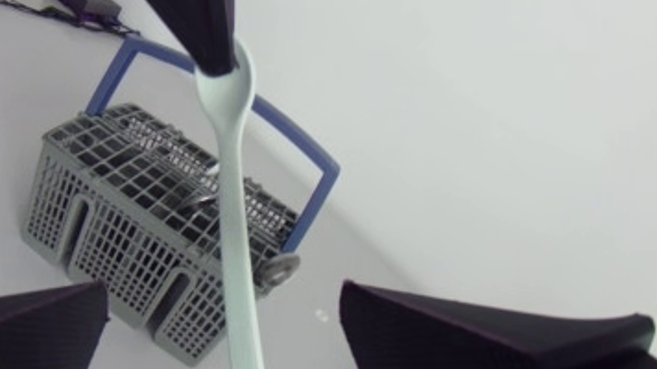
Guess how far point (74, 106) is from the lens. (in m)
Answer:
0.542m
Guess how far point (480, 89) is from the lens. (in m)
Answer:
0.674m
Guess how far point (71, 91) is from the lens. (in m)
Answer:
0.570m
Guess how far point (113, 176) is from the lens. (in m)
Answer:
0.294m
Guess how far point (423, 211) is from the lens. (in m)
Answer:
0.743m
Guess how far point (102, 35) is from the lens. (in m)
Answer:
0.841m
